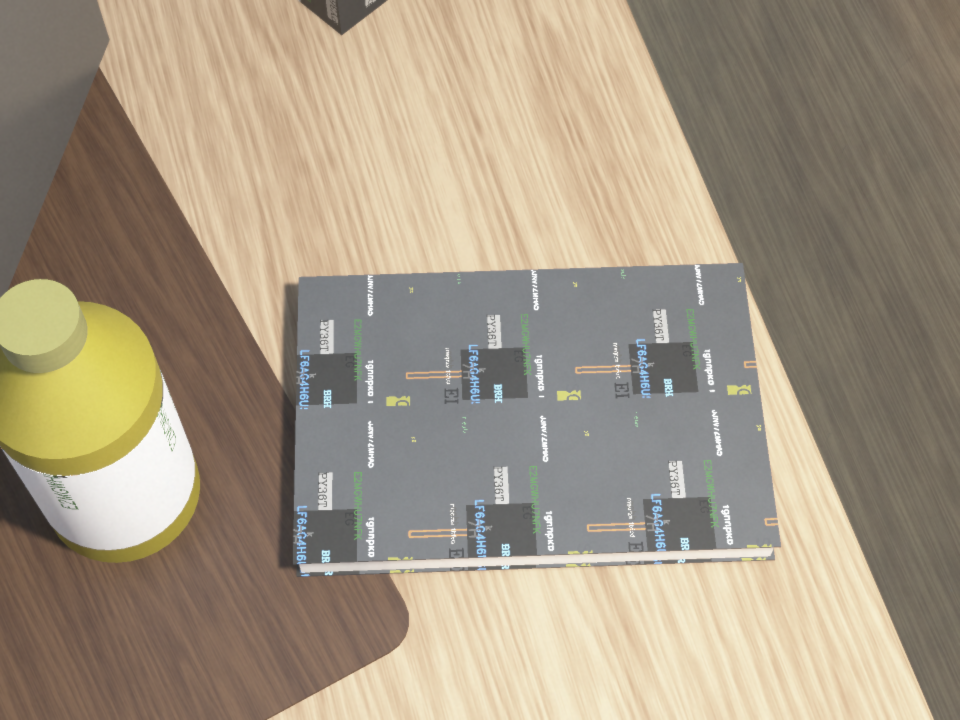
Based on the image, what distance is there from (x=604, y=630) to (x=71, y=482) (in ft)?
0.727

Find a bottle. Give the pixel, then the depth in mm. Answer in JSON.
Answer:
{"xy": [92, 424], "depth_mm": 560}

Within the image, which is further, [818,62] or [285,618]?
[818,62]

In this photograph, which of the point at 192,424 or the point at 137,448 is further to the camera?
the point at 192,424

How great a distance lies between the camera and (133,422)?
569 millimetres

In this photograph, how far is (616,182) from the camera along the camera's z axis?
0.747 metres

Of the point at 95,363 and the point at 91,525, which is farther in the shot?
the point at 91,525

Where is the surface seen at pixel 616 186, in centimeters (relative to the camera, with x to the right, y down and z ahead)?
(6.5, -8.3, 74.6)

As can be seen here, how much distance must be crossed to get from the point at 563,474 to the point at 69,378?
212 mm

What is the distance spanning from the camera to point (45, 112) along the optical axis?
2.370 feet

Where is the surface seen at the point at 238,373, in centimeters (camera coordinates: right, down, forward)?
(-10.7, 0.6, 69.7)

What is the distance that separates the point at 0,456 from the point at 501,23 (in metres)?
0.325

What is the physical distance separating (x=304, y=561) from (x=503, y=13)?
31.3 centimetres

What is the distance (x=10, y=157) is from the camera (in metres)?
0.693

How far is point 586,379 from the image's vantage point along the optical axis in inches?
26.67

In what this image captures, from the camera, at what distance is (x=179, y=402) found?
0.690m

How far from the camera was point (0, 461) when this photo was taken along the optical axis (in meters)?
0.677

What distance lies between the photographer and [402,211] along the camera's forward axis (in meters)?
0.739
